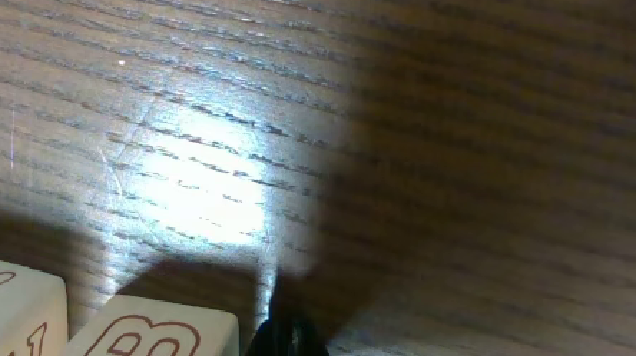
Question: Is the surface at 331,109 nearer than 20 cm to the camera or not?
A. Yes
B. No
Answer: A.

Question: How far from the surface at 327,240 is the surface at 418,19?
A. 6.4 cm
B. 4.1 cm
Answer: B.

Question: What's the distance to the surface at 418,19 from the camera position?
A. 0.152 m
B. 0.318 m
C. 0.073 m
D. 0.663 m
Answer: C.

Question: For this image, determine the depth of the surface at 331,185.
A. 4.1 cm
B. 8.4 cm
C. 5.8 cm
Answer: B.

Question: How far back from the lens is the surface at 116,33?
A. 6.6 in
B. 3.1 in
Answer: B.

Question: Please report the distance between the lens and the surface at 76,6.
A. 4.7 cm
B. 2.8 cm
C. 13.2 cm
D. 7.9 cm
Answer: D.

